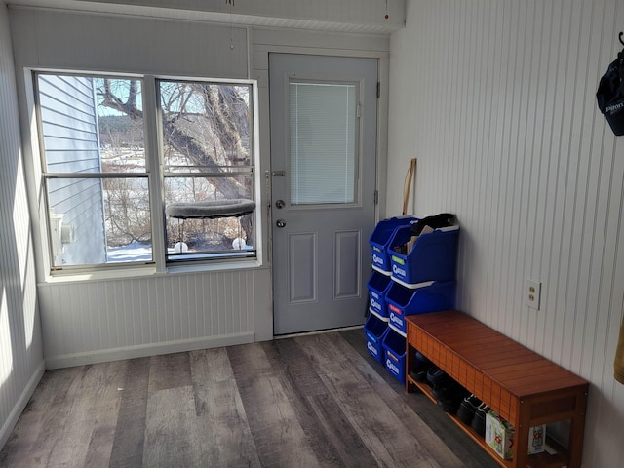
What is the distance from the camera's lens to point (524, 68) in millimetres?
2182

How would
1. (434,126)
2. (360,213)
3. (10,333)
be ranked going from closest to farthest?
1. (10,333)
2. (434,126)
3. (360,213)

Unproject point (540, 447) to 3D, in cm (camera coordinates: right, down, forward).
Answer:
(99, 92, 201)

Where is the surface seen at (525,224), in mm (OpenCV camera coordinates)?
(1021, -44, 2223)

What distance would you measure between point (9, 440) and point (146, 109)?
80.3 inches

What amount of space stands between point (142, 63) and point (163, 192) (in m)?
0.85

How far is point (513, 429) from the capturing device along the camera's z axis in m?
1.99

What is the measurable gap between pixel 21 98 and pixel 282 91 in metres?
1.64

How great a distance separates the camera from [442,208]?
2.93 meters

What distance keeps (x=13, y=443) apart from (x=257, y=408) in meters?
1.23

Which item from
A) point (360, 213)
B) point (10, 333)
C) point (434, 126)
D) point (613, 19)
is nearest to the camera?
point (613, 19)

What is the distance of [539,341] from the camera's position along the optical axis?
7.14ft

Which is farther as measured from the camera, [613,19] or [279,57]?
[279,57]

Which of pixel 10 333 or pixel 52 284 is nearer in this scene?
pixel 10 333

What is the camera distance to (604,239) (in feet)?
5.96

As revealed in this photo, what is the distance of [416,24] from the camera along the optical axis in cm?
309

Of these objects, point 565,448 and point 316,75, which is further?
point 316,75

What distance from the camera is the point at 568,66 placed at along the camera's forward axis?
1.94 m

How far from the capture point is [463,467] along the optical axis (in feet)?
6.92

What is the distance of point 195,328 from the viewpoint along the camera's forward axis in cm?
336

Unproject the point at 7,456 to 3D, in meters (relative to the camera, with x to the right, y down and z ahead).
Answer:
(-1.45, 1.06, 2.21)

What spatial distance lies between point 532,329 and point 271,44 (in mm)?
2448

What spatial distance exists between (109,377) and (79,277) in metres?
0.69
